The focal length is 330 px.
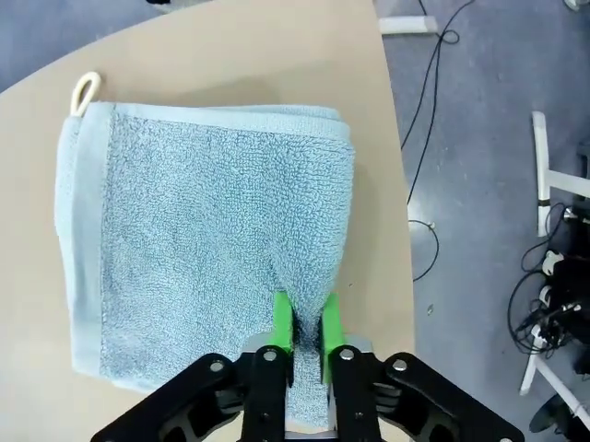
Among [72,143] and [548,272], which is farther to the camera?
[548,272]

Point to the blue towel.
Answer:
(203, 230)

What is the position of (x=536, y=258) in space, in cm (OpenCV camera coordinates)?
(101.0, 12.8, 115.0)

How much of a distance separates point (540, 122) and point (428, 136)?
49.1cm

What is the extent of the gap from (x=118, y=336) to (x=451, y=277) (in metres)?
1.222

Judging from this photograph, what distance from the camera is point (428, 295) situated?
1.185m

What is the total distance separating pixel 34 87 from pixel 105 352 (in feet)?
0.600

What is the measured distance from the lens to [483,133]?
1.026 m

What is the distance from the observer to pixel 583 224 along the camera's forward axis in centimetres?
103.4

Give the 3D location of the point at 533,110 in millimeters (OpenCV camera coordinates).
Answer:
(907, -448, 994)

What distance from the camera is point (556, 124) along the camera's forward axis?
3.296 feet

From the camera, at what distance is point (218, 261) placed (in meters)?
0.153

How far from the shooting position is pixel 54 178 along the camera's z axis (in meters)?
0.180

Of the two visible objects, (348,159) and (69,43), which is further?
(69,43)

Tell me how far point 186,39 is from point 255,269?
134 millimetres

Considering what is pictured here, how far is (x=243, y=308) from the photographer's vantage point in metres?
0.155

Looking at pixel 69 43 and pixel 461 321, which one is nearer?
pixel 69 43

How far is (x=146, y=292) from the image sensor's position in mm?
160
